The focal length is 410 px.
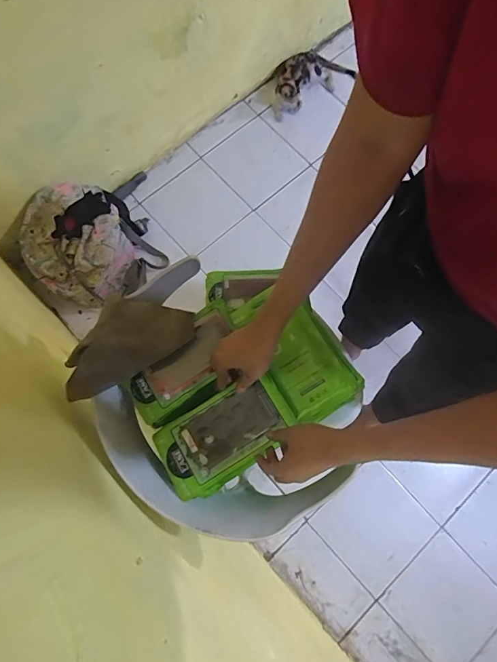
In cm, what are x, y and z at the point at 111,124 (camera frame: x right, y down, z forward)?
(-42.2, -63.3, 126.1)

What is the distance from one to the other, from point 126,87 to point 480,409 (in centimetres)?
127.8

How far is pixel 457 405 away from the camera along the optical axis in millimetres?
406

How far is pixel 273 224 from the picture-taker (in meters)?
1.50

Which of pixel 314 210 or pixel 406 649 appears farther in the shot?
pixel 406 649

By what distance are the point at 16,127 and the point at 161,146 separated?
52.1cm

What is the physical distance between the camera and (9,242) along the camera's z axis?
1250 millimetres

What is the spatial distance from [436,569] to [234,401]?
102.7cm

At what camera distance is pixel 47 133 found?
3.731 feet

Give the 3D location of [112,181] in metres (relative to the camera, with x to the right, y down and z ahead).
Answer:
(-0.470, -0.515, 1.412)

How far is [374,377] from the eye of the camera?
126.9 centimetres

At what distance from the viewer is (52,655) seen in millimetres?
240

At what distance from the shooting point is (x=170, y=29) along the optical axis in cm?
117.4

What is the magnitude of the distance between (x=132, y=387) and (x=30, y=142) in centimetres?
86.6

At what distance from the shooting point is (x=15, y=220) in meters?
1.22

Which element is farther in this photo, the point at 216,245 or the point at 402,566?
the point at 216,245

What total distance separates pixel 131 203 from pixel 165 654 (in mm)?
1360

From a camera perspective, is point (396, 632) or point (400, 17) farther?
point (396, 632)

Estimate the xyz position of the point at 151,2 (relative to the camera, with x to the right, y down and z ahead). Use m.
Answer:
(-0.251, -0.846, 1.067)

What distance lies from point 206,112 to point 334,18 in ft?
2.10

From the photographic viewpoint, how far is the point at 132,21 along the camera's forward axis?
1066mm

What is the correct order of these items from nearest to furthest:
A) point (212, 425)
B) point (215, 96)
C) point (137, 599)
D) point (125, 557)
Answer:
point (137, 599) < point (125, 557) < point (212, 425) < point (215, 96)

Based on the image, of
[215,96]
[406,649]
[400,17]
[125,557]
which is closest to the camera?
[400,17]
